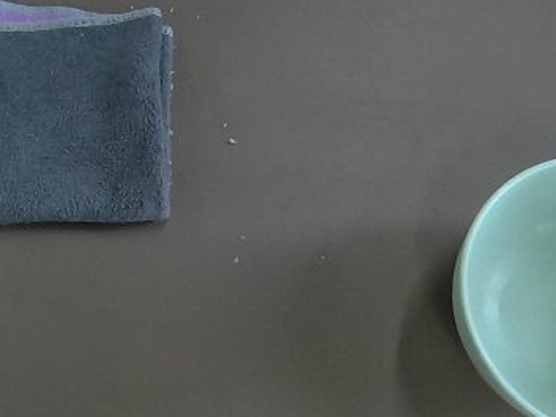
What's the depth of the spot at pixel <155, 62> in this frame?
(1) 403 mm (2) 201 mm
(1) 403 mm

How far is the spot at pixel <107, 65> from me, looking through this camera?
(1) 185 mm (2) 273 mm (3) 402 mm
(3) 402 mm

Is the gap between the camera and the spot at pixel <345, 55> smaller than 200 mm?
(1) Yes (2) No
(2) No

